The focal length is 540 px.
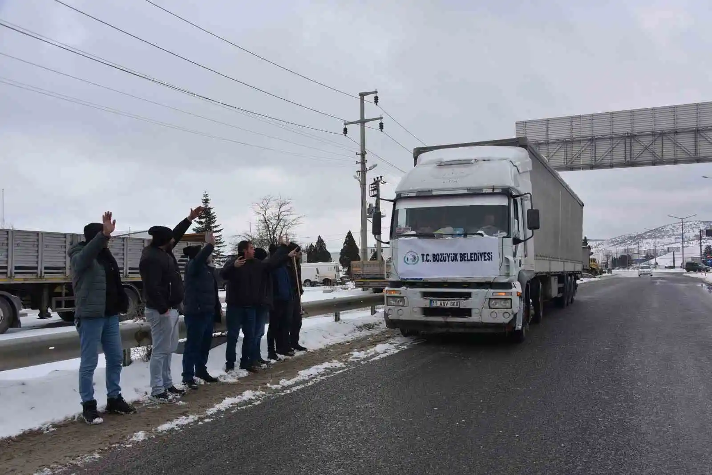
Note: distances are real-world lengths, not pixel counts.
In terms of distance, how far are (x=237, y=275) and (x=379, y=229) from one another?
11.6ft

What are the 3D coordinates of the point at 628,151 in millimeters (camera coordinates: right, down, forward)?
(14355, -4531, 28547)

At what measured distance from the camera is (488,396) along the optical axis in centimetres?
588

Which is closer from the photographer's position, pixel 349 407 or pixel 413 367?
pixel 349 407

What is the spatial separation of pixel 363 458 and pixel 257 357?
3.74 m

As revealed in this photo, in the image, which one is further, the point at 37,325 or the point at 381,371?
the point at 37,325

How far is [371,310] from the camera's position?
13.7 meters

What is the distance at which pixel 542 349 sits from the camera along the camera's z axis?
8992 millimetres

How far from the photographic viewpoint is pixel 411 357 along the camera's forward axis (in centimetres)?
822

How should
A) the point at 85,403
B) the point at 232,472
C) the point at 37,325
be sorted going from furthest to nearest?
the point at 37,325 > the point at 85,403 > the point at 232,472

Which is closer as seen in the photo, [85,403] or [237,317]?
[85,403]

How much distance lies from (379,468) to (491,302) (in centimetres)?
508

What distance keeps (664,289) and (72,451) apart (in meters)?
31.2

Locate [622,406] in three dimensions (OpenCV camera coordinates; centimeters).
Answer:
(271, 172, 550)

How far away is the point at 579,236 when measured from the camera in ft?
63.9

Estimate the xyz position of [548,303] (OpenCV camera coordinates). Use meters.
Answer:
(6.72, 2.32, 18.94)

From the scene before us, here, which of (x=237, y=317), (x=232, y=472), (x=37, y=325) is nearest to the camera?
(x=232, y=472)

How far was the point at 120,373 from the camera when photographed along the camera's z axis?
5.95 m

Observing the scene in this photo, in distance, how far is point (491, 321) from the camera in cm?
850

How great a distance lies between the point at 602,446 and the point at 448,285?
4.60m

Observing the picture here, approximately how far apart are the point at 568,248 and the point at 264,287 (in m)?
11.9

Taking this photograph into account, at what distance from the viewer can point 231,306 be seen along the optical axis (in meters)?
7.16

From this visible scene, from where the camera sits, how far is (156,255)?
5719 mm
